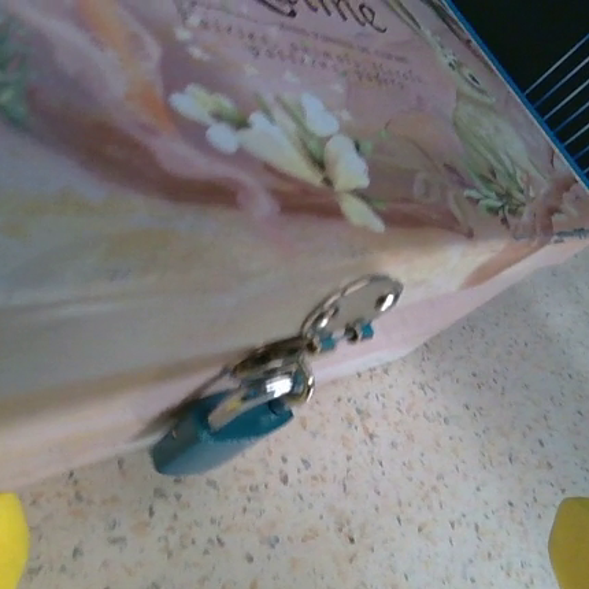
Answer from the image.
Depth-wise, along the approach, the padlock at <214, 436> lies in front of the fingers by 2 centimeters.
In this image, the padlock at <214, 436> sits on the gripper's left.
